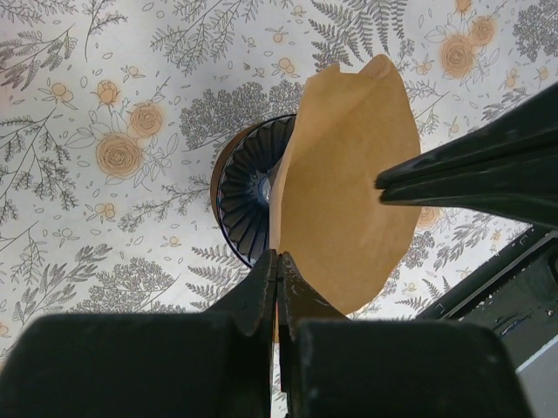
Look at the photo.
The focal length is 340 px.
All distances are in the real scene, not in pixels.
How far is it from point (102, 57) over to point (545, 347)?
=> 25 in
depth from camera for point (165, 210)
=> 13 in
Point (111, 66) is how far from the camera?
=> 12 in
For my depth test, please say which of point (102, 57) and point (545, 347) is the farther object.
=> point (545, 347)
How far does point (378, 35) lie from the point of view of this shot?
=> 14 in
Point (186, 104) — depth?
=> 12 in
In this photo, does point (274, 84) lie less than 10 in from the point the shot was taken from?
=> no
